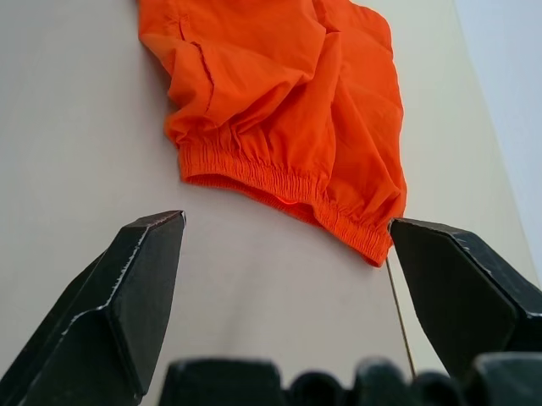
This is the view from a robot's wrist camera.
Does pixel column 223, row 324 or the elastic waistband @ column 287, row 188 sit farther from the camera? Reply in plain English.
Of pixel column 223, row 324 and the elastic waistband @ column 287, row 188, the more remote from the camera is the elastic waistband @ column 287, row 188.

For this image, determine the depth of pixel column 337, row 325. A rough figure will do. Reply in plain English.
From the viewpoint of this photo, pixel column 337, row 325 is 207 millimeters away.

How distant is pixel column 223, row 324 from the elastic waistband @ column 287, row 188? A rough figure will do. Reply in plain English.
The Euclidean distance from the elastic waistband @ column 287, row 188 to pixel column 223, row 324 measures 86 millimeters.

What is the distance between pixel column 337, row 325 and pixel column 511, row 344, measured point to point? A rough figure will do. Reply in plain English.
Straight-line distance, pixel column 337, row 325 to pixel column 511, row 344: 159 millimeters.

